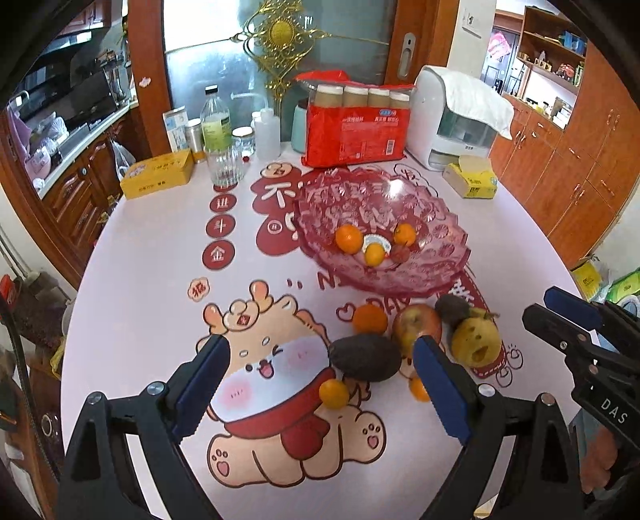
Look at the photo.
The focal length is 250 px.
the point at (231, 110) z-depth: 21.2 inches.
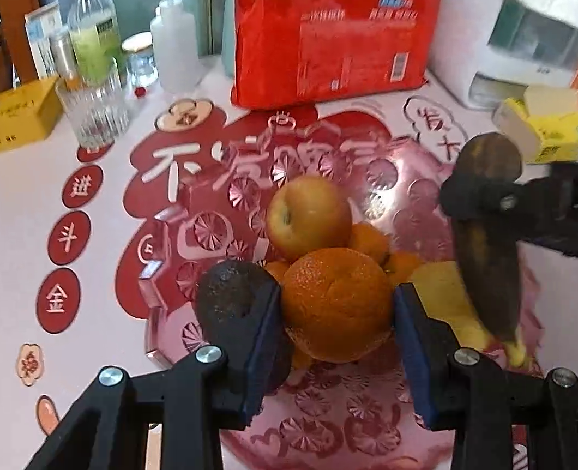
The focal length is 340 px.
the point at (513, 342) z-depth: 4.5 inches.
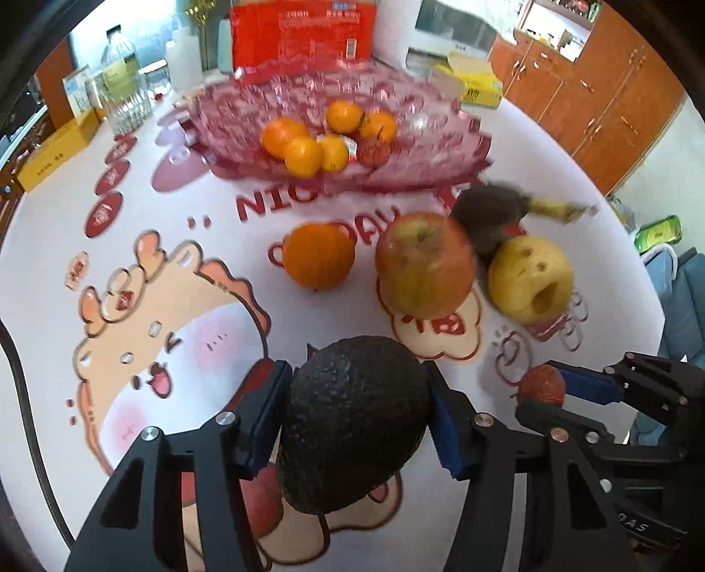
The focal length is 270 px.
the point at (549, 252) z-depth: 5.8 inches.
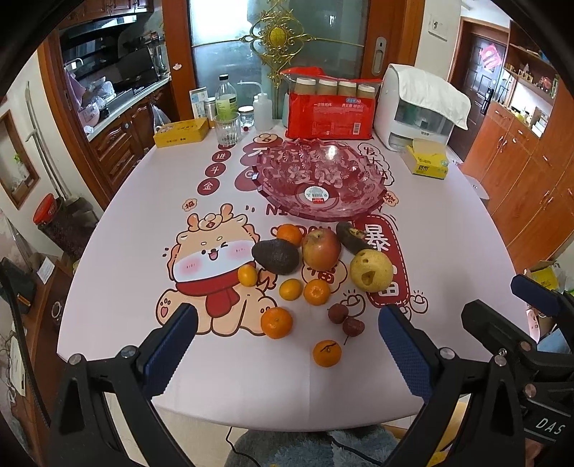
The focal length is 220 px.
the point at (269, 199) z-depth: 14.8 inches.
